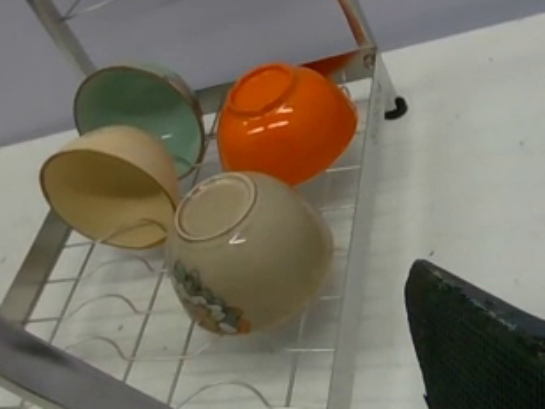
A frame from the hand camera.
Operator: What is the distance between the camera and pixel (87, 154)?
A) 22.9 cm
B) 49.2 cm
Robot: B)
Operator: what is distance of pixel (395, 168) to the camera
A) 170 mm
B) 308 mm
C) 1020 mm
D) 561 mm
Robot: D)
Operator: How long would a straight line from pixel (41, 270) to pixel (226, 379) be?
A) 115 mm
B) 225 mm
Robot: B)
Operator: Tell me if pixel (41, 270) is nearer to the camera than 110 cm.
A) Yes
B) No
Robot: A)
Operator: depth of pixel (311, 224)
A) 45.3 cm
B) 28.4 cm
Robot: A)
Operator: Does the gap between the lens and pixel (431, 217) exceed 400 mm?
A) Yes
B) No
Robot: A)
